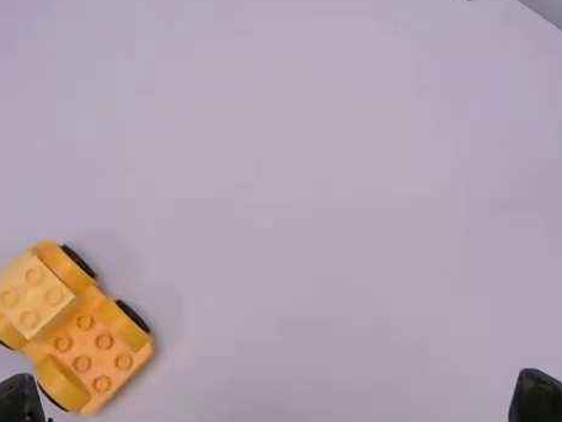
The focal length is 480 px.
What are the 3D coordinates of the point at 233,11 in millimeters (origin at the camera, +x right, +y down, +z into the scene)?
(-37, -153, 373)

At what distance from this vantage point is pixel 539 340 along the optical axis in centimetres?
30.5

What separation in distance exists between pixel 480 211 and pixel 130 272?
0.24 metres

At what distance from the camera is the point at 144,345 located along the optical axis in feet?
0.87

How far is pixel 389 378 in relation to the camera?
0.950ft

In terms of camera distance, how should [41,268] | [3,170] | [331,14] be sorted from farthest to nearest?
[331,14], [3,170], [41,268]

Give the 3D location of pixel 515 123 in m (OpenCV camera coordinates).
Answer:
(0.174, -0.065, 0.360)

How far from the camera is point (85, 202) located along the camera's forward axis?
31.1 centimetres

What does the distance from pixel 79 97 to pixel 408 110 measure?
0.773 feet

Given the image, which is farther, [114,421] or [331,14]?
[331,14]

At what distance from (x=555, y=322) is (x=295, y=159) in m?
0.20

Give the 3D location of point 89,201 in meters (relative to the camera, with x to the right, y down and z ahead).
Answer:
(-0.125, -0.006, 0.312)

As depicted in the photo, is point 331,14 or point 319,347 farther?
point 331,14

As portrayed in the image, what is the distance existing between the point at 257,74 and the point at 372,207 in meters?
0.13

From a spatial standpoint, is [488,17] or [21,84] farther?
[488,17]

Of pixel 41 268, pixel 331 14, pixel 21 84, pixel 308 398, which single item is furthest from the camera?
pixel 331 14

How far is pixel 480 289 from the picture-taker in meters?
0.31

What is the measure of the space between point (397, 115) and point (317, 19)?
0.10 metres

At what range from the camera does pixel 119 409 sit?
271mm

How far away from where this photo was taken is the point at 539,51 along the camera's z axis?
0.39 m

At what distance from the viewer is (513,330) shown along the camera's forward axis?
0.31 m

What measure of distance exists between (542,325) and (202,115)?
26.6 centimetres

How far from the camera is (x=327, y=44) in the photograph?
0.37 m
